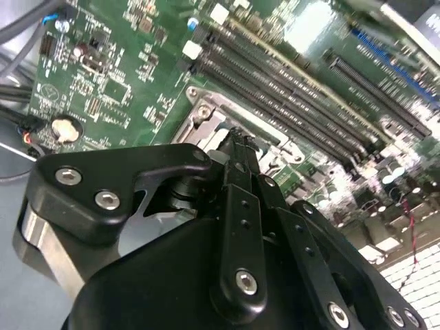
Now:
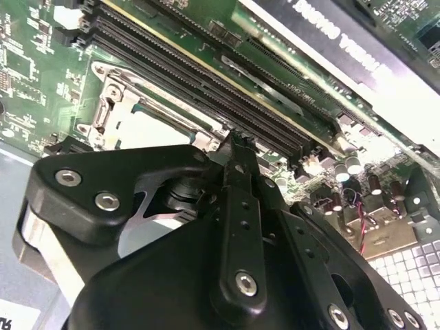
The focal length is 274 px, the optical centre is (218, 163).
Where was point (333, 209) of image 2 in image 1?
[378, 210]
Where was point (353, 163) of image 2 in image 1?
[397, 167]
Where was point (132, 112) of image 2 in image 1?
[215, 130]
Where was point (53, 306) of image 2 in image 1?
hidden
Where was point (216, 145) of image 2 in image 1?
[283, 157]
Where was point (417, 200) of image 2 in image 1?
out of view
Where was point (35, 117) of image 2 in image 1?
[111, 140]
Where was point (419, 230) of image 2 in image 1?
out of view
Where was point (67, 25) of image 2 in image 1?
[191, 56]
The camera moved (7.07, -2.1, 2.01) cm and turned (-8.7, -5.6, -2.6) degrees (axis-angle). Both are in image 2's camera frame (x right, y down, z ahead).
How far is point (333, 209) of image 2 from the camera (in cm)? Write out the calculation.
In image 1: (378, 210)
Lens distortion: small
Without the rotation = (378, 210) rotated by (8.7, 5.6, 2.6) degrees = (412, 178)
Shift in x = 412 − 333 = 79 px
Pixels from centre = 412 − 218 = 194 px
Depth = (focal length × move right − pixels from centre × move ahead) / shift = (274 × 7.07 − 194 × 2.01) / 79 = (1937.18 − 389.94) / 79 = 1547.24 / 79 = 19.6 cm
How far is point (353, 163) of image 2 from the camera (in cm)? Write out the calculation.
In image 1: (397, 167)
Lens distortion: small
Without the rotation = (397, 167) rotated by (8.7, 5.6, 2.6) degrees = (440, 133)
Shift in x = 440 − 353 = 87 px
Pixels from centre = 440 − 218 = 222 px
Depth = (focal length × move right − pixels from centre × move ahead) / shift = (274 × 7.07 − 222 × 2.01) / 87 = (1937.18 − 446.22) / 87 = 1490.96 / 87 = 17.1 cm
